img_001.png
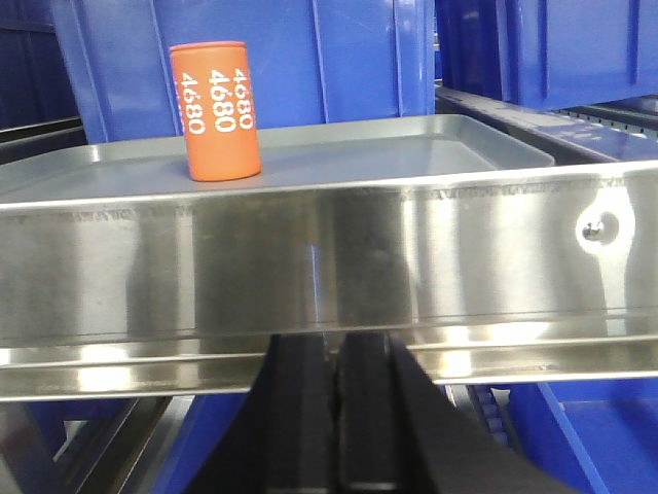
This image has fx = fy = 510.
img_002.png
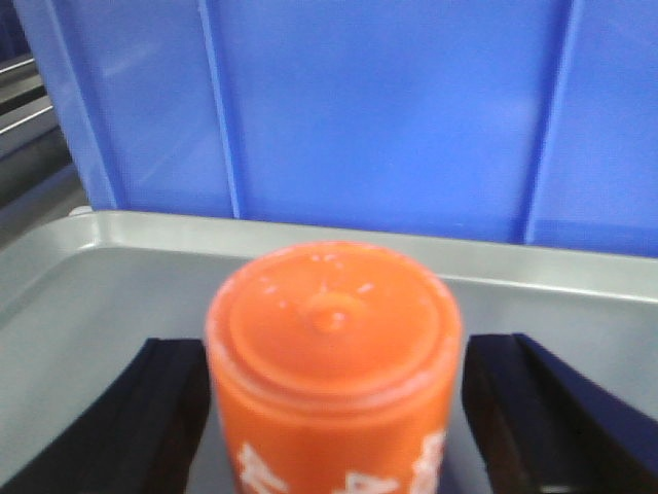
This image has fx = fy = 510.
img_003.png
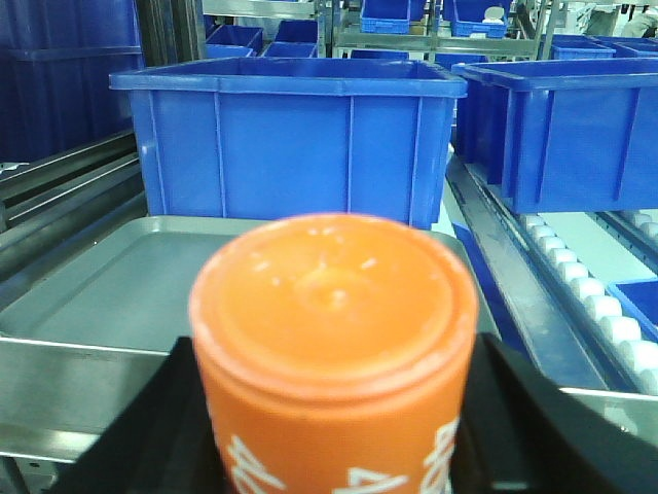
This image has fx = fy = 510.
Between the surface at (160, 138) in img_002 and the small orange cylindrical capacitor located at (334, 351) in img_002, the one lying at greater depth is the surface at (160, 138) in img_002.
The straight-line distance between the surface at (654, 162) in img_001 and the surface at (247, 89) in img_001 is 22.7 cm.
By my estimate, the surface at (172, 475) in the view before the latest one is 10.4 cm from the camera.
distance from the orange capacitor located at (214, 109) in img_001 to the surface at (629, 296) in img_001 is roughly 24.0 cm
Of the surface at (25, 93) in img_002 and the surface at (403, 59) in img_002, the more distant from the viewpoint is the surface at (25, 93) in img_002.
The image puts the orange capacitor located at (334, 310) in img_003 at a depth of 7.8 cm.
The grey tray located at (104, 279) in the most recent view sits 46.2 cm from the camera.
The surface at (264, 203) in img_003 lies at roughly 56.2 cm from the camera.
